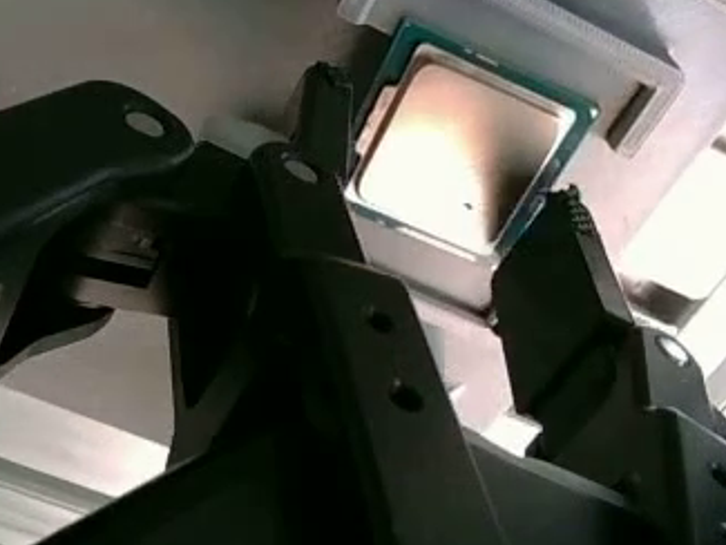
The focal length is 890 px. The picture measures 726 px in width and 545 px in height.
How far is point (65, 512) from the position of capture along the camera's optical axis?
23.6 cm

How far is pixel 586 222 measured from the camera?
5.72 inches

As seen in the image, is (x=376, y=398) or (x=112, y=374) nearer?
(x=376, y=398)

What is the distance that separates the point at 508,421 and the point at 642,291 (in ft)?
0.143

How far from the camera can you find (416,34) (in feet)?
0.469

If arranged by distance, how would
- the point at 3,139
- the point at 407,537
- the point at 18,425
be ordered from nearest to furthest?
the point at 407,537
the point at 3,139
the point at 18,425

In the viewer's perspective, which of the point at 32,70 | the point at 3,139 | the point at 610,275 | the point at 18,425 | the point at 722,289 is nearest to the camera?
the point at 3,139

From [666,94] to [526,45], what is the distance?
0.082 feet

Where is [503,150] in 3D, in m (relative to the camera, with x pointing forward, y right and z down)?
(0.151, 0.024, -0.021)

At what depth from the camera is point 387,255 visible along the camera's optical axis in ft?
0.552

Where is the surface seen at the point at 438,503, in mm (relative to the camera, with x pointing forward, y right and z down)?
(72, 6, 19)

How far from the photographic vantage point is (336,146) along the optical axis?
0.126 meters

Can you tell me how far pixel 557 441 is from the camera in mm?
124

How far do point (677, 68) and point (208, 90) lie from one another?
0.082m

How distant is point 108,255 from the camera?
0.108 meters

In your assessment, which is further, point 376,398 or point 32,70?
point 32,70

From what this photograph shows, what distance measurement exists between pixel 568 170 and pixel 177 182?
85 millimetres

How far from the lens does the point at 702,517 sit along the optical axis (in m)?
0.085

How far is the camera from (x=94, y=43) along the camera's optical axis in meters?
0.157

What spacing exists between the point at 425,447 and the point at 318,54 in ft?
0.321

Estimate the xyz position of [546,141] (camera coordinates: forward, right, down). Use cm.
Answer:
(15.0, 3.1, -2.2)

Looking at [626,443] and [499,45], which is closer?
[626,443]

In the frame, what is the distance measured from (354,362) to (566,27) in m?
0.083
